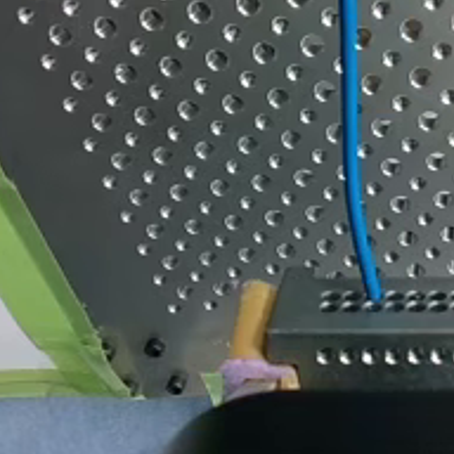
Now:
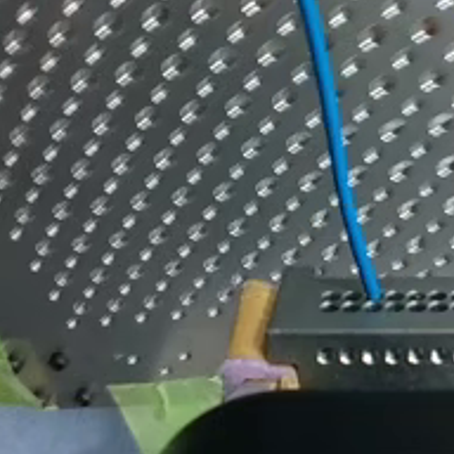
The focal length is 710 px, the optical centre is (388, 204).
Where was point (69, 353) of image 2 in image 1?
[165, 339]
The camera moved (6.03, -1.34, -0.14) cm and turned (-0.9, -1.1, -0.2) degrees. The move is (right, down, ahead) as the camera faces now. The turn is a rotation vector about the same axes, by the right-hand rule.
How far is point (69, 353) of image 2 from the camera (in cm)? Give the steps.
In image 1: (165, 339)
Lens distortion: small
Without the rotation = (165, 339) rotated by (0.9, 1.1, 0.2) degrees = (180, 326)
Parallax in x = 180 − 69 = 111 px
Pixels from centre = 180 − 388 = -208 px
Depth = (focal length × move right − pixels from centre × move ahead) ÷ parallax = (710 × 6.03 − (-208) × (-0.14)) ÷ 111 = (4281.3 − 29.12) ÷ 111 = 4252.18 ÷ 111 = 38.3 cm
